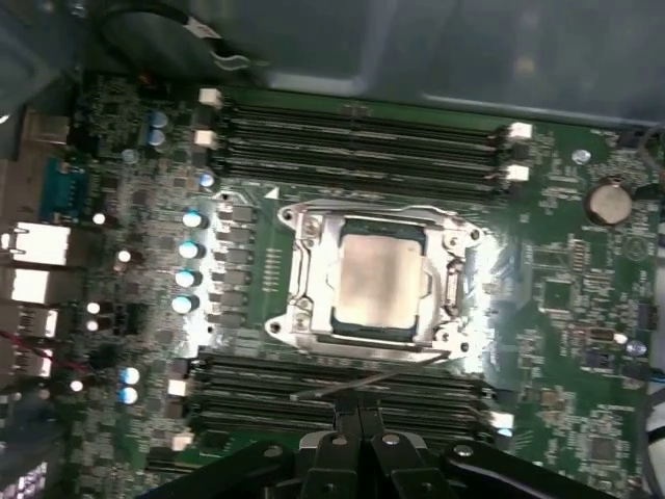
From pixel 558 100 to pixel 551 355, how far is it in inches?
4.88

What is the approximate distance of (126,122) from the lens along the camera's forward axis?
0.206m

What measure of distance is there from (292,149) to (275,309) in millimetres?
79

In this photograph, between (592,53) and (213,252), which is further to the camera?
(213,252)

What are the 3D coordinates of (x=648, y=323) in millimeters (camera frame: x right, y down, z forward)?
(161, 35, 205)

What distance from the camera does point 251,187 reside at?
206 millimetres

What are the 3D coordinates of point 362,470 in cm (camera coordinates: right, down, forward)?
(0.8, 5.6, 10.6)

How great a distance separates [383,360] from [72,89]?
0.205 m

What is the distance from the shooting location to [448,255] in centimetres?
20.2

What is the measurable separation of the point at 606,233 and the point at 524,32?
0.385ft

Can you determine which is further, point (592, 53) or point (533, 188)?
point (533, 188)

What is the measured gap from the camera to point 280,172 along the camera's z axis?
204 mm

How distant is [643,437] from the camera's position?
198 mm

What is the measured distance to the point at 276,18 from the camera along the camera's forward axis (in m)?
0.159

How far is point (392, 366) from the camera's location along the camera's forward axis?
201mm

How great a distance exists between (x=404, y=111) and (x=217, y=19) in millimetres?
96

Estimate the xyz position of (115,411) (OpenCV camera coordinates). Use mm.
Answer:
(-104, 76, 199)

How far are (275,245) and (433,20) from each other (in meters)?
0.117

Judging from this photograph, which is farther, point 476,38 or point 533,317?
point 533,317

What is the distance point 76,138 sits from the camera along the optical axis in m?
0.187

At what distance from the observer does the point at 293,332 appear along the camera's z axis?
199mm
